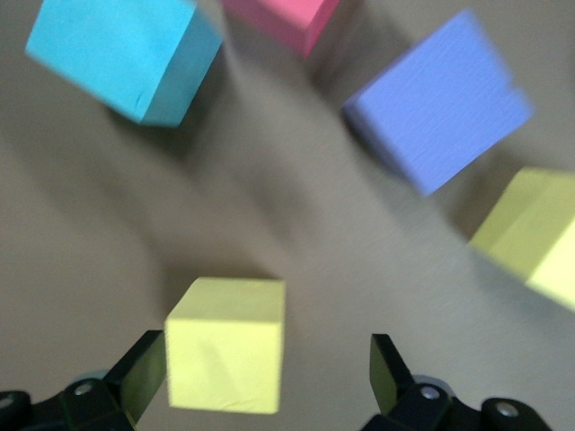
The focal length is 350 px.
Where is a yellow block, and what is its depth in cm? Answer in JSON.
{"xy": [225, 328], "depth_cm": 19.1}
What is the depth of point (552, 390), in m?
0.262
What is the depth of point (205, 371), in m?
0.197
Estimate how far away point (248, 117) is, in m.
0.220
